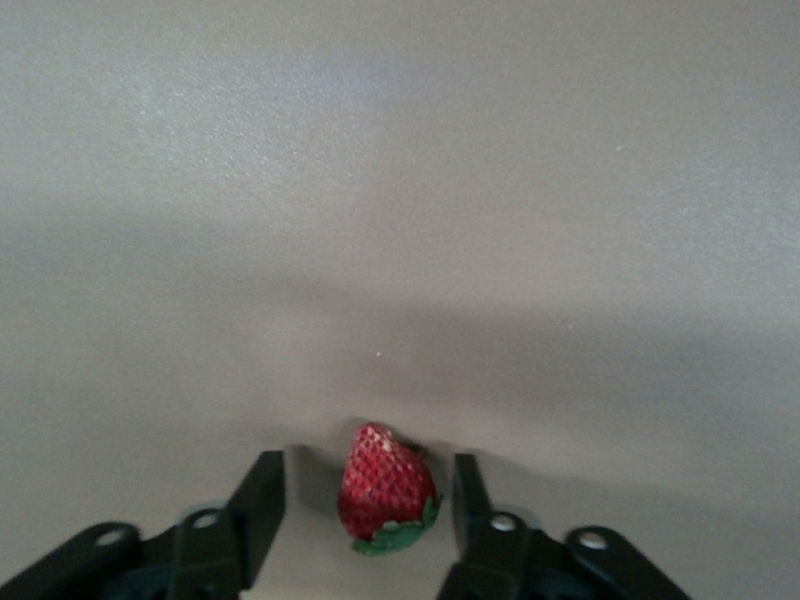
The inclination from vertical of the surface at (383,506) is 77 degrees.
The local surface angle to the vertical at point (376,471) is 42 degrees.
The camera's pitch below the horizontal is 81 degrees.
